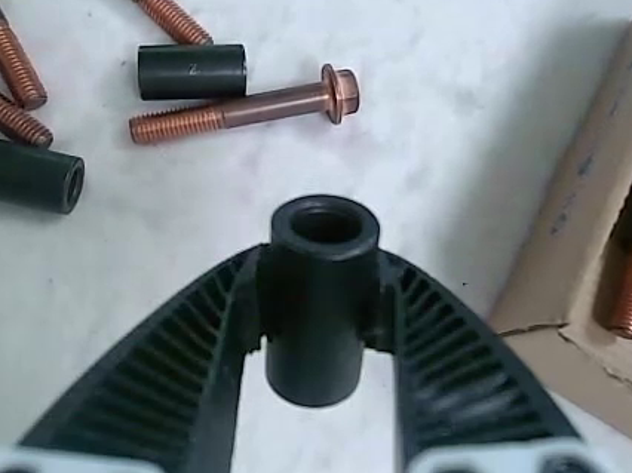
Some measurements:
the upright black sleeve near [321, 332] len	4.2 cm.
estimated width of the upright black sleeve near [321, 332]	2.2 cm.
nearer of the upright black sleeve near [321, 332] and the cardboard box near [616, 97]	The upright black sleeve.
